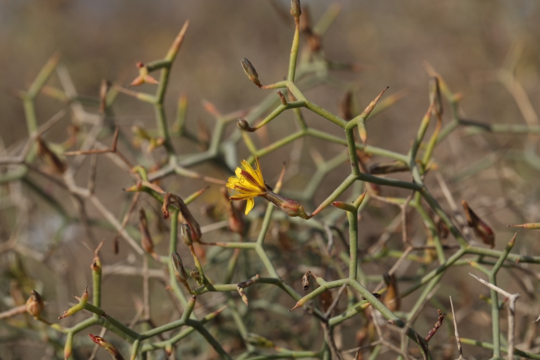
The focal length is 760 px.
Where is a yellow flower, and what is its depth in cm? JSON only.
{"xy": [248, 184], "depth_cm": 19.3}
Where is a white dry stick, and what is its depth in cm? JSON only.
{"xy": [456, 332], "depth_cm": 17.9}
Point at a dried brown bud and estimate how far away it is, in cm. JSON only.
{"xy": [233, 216], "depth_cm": 23.8}
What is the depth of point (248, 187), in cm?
19.3
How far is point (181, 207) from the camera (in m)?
0.217
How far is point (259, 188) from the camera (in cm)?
19.2
